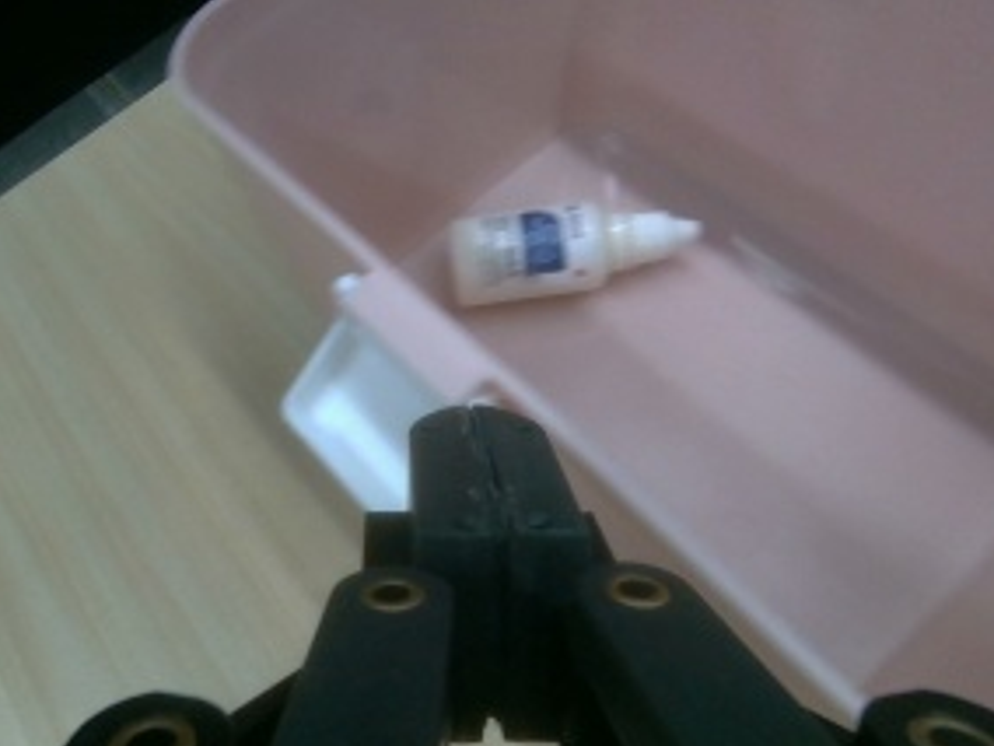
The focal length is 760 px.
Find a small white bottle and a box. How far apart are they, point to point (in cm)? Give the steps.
Small white bottle: pixel (544, 250), depth ~ 25.1 cm
Box: pixel (841, 397), depth ~ 23.9 cm
Difference in the image plane ~ 10.4 cm
Depth difference = 25.1 - 23.9 = 1.2 cm
Distance = sqrt(difference in the image plane**2 + depth difference**2) = sqrt(10.4**2 + 1.2**2) = 10.5 cm
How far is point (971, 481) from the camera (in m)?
0.221
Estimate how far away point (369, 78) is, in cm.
22.6
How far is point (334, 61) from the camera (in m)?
0.212
